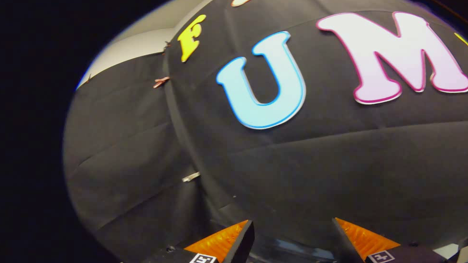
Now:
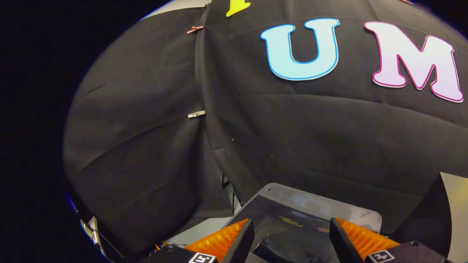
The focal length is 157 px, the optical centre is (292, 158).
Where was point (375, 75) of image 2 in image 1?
[358, 92]
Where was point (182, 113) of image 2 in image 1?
[176, 178]
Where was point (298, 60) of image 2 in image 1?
[261, 101]
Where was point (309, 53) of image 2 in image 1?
[269, 88]
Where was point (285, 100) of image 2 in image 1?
[265, 152]
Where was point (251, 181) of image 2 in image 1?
[265, 234]
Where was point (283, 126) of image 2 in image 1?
[274, 180]
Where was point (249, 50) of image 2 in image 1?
[213, 100]
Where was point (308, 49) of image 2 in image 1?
[267, 84]
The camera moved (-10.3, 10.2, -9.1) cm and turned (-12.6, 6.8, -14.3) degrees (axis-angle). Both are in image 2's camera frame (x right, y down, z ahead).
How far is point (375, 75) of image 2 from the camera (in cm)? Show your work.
In image 1: (358, 92)
Lens distortion: too large to triangulate
Depth by eye ≈ 38.6 cm
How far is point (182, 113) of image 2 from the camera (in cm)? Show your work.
In image 1: (176, 178)
Lens distortion: too large to triangulate
Depth by eye ≈ 73.8 cm
